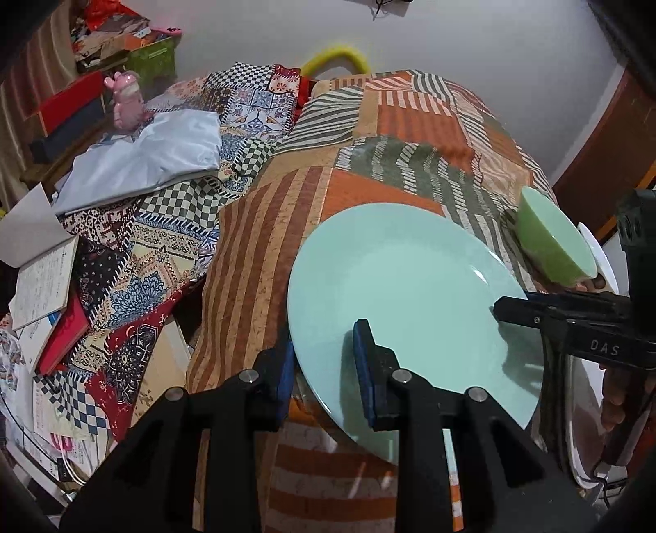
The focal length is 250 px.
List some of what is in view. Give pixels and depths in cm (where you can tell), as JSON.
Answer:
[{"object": "pale mint plate", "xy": [406, 287], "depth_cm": 15.3}, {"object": "patchwork-covered table", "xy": [369, 135], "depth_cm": 29.8}, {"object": "pink figurine", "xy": [127, 103]}, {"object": "yellow ring", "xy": [336, 58]}, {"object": "grey cloth", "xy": [144, 156], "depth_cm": 36.6}]

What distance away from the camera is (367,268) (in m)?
0.15

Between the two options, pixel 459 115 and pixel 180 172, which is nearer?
pixel 180 172

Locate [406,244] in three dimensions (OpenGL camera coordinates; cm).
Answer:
(5.5, 1.4, -17.1)

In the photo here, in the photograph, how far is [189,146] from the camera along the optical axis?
1.306ft

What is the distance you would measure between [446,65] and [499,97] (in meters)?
0.46

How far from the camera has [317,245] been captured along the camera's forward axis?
143 mm

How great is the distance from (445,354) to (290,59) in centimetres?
155.2

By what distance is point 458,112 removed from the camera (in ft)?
1.46

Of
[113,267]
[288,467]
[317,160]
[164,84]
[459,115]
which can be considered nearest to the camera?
[288,467]

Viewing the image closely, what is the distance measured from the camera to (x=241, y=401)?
0.212ft

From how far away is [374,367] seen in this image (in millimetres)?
84

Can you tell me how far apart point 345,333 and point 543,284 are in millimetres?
227

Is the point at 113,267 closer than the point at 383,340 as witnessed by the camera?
No

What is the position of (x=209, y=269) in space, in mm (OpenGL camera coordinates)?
(-114, -5, -222)

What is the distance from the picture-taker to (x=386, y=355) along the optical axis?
91mm

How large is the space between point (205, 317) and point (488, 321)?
22.6cm

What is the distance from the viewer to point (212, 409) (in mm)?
63
